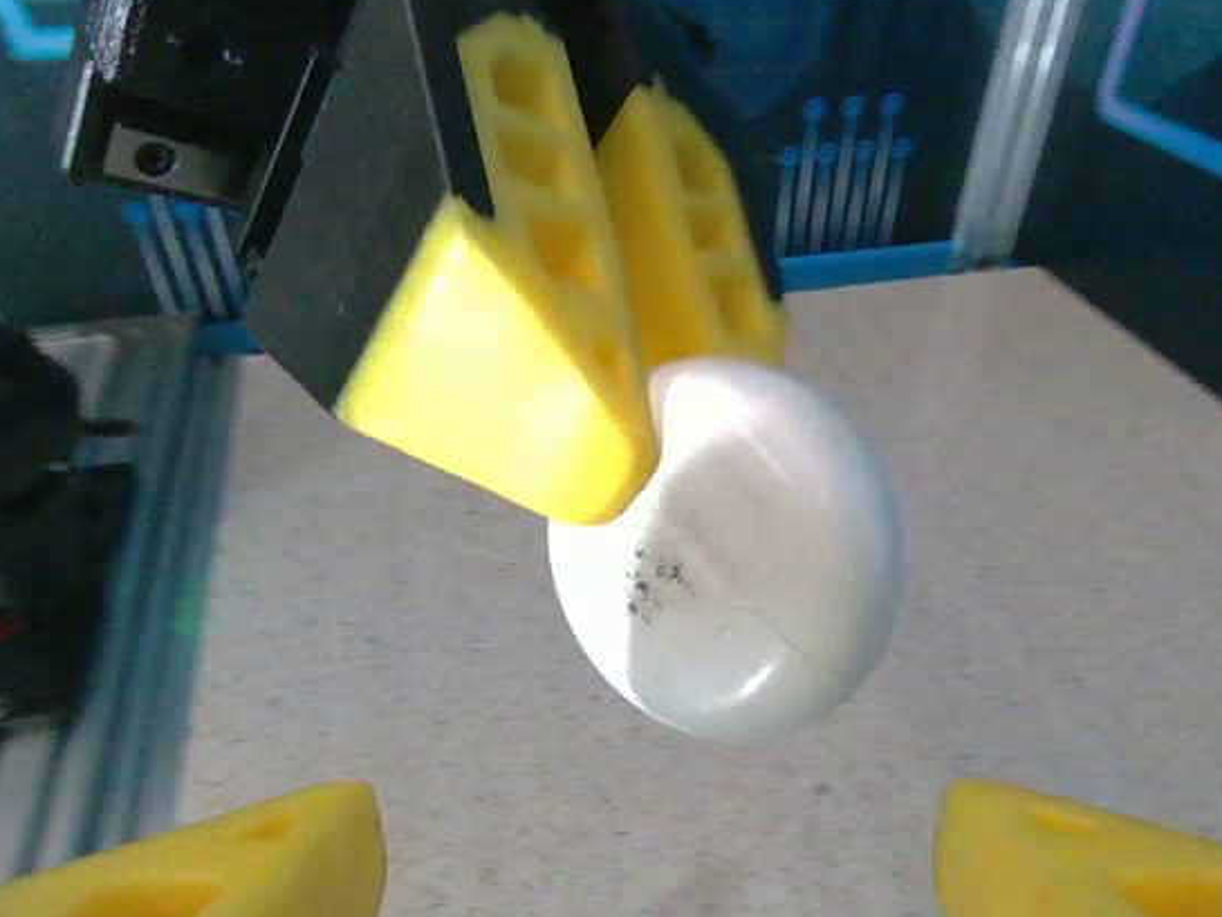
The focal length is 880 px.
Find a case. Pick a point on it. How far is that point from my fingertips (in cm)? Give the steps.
Where the fingertips would meet: pixel (657, 826), depth ≈ 9.3 cm
Case: pixel (732, 548), depth ≈ 10.3 cm
Forward = object depth - fingertip depth = 10.3 - 9.3 = 1.0 cm
Right of the fingertips ≈ 0.9 cm
Down from the fingertips ≈ -2.9 cm
Straight-line distance = sqrt(forward^2 + right^2 + down^2) = sqrt(1.0^2 + 0.9^2 + (-2.9)^2) = 3.2 cm
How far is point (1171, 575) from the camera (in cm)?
50.7
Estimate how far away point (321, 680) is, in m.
0.439
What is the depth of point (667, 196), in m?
0.128
